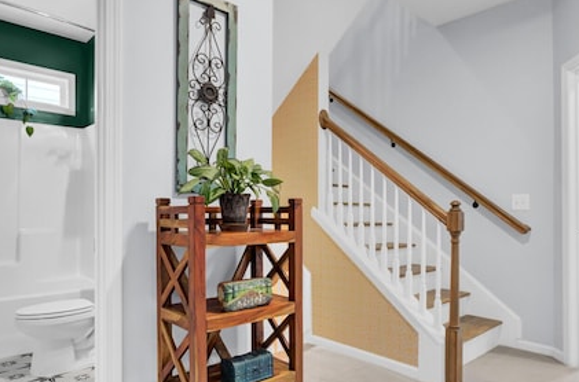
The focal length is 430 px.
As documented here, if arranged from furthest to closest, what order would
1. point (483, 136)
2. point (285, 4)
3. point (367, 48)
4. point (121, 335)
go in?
point (367, 48), point (483, 136), point (285, 4), point (121, 335)

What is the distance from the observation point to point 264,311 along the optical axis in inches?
60.9

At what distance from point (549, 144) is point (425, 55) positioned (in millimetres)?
1367

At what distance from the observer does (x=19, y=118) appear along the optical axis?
343 cm

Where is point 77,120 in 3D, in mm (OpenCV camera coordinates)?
(-1806, -595, 3744)

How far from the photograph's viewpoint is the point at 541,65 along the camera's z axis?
3.09 m

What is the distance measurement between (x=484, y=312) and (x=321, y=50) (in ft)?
7.89

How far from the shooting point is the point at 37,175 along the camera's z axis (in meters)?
3.47

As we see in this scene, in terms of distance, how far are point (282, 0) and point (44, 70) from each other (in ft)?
7.11

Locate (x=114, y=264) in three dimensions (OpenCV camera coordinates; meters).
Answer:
(-0.64, 0.27, 1.56)

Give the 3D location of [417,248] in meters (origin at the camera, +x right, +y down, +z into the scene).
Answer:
(1.09, 0.49, 3.59)

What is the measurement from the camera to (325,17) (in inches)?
122

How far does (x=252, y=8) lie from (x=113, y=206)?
112cm

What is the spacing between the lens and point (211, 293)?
185 cm

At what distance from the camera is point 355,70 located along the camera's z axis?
4.38 metres

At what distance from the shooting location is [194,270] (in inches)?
53.5

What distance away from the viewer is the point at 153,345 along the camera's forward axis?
1649 mm

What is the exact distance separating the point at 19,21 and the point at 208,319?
327 cm

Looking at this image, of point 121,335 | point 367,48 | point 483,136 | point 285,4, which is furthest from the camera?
point 367,48

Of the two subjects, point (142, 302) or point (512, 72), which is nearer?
point (142, 302)

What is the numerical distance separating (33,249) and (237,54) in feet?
8.22

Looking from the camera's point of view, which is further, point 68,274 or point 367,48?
point 367,48

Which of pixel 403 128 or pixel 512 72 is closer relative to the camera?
pixel 512 72
